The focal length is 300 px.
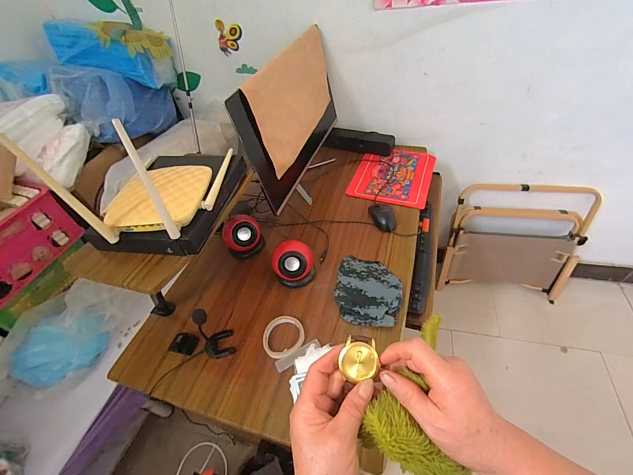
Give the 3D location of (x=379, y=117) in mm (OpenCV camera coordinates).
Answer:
(238, -448, 1107)

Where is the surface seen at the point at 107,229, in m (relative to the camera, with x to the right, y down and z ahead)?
(-0.349, -0.013, 0.518)

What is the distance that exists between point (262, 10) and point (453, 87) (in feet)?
2.228

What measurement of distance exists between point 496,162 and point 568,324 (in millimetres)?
844

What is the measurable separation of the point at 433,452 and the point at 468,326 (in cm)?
135.0

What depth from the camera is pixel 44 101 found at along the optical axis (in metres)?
0.906

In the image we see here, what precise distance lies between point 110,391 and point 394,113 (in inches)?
48.23

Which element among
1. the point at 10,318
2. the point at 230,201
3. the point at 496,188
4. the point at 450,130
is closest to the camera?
the point at 230,201

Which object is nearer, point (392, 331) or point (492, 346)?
point (392, 331)

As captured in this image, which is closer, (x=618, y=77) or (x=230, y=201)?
(x=230, y=201)

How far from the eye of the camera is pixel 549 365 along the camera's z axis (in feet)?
3.973

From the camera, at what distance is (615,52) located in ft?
2.722

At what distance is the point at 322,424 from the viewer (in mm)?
255

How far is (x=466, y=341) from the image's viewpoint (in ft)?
4.298

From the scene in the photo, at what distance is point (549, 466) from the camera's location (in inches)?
9.16

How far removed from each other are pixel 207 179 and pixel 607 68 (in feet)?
3.876

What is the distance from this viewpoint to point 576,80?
2.944ft

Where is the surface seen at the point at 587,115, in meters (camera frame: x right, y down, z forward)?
(0.911, -0.408, 0.969)

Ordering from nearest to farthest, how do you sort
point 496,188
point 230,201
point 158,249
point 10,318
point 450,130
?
1. point 158,249
2. point 230,201
3. point 10,318
4. point 450,130
5. point 496,188

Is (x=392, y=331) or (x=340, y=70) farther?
(x=340, y=70)

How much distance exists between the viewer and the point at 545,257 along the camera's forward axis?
131.7 centimetres

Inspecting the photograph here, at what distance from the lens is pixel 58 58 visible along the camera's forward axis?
102.6 centimetres

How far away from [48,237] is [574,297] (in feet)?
6.680
